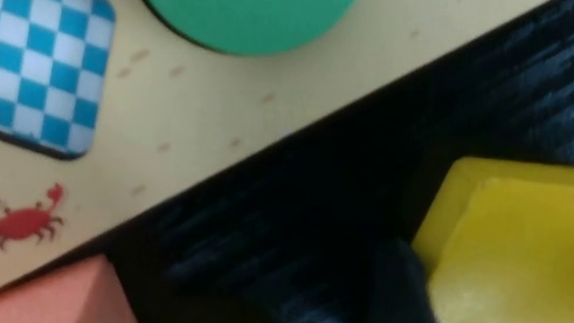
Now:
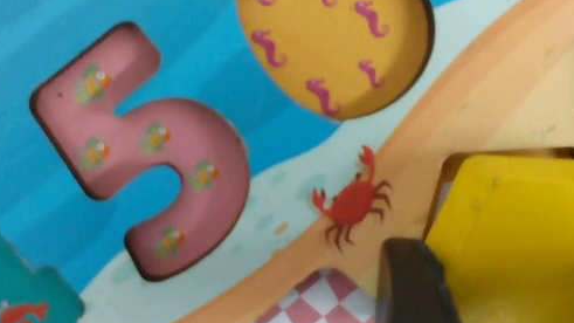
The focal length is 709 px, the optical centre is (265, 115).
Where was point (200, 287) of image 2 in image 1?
out of view
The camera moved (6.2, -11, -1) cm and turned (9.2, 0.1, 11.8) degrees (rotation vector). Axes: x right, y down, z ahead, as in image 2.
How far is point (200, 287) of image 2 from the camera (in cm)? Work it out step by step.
In image 1: out of view, so can't triangulate
Depth ≈ 16.4 cm
